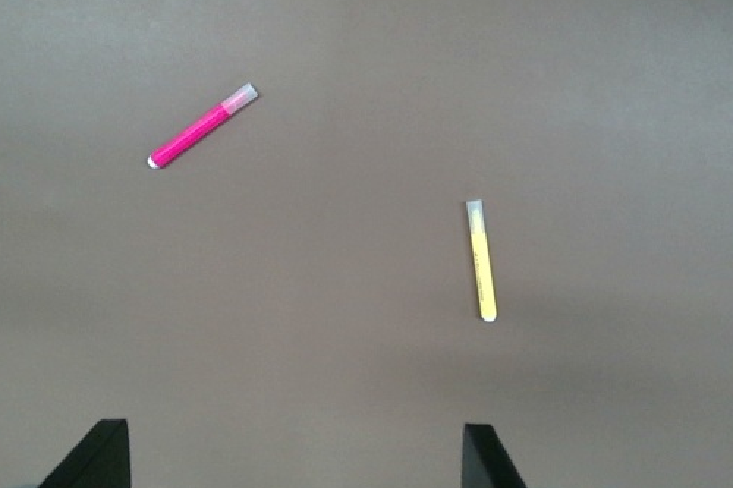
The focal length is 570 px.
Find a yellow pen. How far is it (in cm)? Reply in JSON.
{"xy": [474, 208], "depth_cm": 59.7}
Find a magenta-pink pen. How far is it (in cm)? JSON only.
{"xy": [245, 94], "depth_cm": 57.9}
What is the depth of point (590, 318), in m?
0.621
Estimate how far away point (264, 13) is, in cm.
56.8
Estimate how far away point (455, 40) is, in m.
0.572
